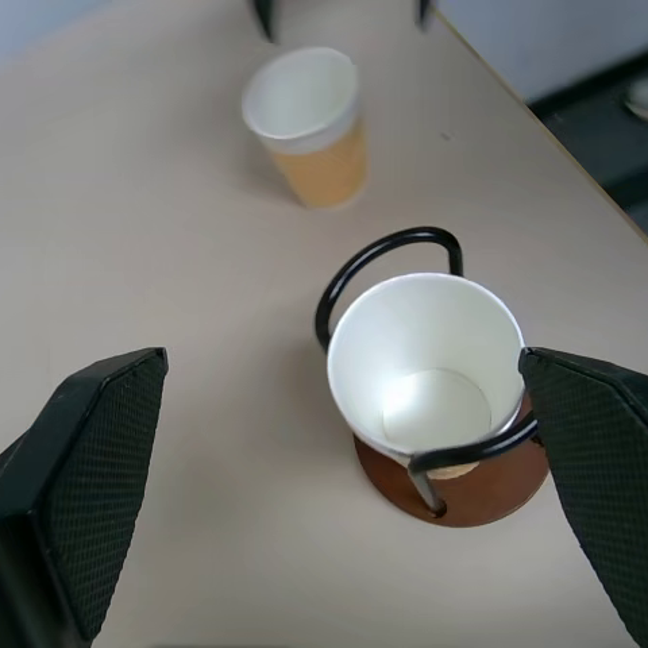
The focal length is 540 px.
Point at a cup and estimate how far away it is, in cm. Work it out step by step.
Location: (321, 142)
Endpoints: (295, 50), (313, 207)
Size in pixels = √((313 - 295)² + (207 - 50)²) = 158 px
Real size ≈ 10.0 cm
Depth = focal length × real size / size in pixels = 540 × 10.0 / 158 = 34.2 cm
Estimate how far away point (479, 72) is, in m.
0.393
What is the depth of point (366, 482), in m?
0.292
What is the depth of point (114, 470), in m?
0.076
